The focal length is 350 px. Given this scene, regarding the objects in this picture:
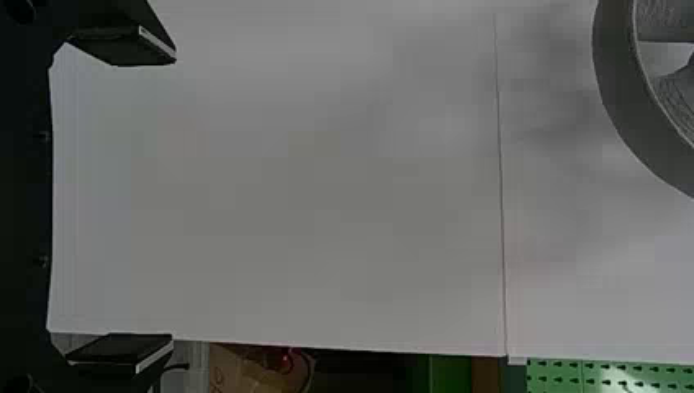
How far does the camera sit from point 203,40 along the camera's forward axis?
0.46 metres

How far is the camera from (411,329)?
398mm

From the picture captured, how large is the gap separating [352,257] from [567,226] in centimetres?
24.3

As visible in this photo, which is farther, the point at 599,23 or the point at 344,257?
the point at 344,257

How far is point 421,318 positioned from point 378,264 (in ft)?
0.25

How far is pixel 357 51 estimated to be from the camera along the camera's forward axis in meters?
0.44

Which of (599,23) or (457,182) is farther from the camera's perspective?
(457,182)

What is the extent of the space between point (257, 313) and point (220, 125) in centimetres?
23.9

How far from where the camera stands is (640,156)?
29.8 cm

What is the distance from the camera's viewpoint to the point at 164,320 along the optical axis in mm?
431

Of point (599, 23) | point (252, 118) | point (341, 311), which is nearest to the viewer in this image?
point (599, 23)

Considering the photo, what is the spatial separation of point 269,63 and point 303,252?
0.24 meters

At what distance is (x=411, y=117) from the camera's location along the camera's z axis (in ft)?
1.39

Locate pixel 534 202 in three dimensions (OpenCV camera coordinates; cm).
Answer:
(21.0, 0.3, 39.8)

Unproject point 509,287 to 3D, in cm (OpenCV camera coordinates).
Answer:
(17.9, 9.8, 39.2)

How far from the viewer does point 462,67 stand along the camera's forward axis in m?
0.42

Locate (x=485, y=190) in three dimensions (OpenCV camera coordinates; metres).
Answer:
(0.157, -0.010, 0.406)

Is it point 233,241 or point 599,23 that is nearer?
point 599,23

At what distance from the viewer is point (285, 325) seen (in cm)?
41.3

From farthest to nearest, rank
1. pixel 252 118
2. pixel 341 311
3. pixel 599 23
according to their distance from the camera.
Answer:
pixel 252 118 > pixel 341 311 > pixel 599 23

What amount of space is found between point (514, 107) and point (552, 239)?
15.8 centimetres

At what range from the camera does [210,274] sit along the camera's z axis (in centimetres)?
43.0
